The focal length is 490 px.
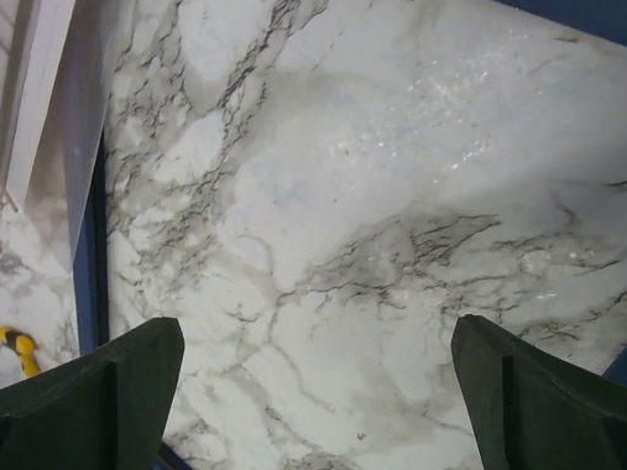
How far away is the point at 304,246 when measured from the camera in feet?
0.81

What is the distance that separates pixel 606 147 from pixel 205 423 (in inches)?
13.05

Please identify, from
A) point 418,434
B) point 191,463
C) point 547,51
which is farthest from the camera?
point 191,463

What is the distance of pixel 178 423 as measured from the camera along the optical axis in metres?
0.40

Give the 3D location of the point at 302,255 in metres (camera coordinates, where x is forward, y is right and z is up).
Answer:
(0.250, -0.005, -0.011)

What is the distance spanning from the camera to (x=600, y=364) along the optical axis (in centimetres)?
17.5

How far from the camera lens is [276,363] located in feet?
0.96

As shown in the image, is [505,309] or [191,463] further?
[191,463]

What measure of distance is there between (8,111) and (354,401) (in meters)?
0.30

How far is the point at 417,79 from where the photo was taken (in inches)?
7.22

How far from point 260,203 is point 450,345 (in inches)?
4.67

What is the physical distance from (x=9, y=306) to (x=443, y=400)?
1.653 ft

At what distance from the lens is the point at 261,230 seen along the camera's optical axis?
10.28 inches

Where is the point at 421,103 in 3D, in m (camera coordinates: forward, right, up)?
(0.185, 0.041, 0.050)

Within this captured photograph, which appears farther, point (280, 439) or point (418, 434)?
point (280, 439)

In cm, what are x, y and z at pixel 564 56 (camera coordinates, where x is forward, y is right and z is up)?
(15.2, 7.9, 5.7)

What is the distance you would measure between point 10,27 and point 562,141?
0.31 meters

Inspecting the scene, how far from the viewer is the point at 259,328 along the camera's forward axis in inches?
11.47

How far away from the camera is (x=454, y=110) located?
179mm

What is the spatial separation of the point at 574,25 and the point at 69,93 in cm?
26.6

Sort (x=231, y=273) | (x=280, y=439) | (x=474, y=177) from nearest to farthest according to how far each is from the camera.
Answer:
(x=474, y=177) < (x=231, y=273) < (x=280, y=439)

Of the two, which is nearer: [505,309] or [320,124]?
[505,309]

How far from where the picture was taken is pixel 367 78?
196 millimetres
